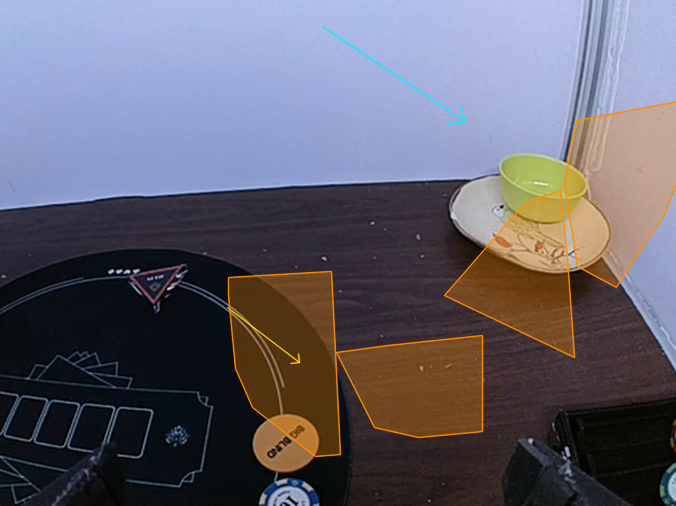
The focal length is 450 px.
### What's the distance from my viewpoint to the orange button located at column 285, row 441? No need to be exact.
It's roughly 31 centimeters from the lens.

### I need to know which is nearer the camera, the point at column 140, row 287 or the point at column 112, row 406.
Closer: the point at column 112, row 406

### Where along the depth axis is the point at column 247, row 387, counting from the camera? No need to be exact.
Somewhere near 36 centimeters.

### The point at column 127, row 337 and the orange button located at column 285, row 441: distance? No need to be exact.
Roughly 19 centimeters.

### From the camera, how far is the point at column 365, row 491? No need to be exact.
Roughly 29 centimeters.

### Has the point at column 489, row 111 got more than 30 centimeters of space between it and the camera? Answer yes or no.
Yes

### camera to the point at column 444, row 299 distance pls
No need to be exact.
Approximately 44 centimeters.

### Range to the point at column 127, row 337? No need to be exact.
Somewhere near 40 centimeters.

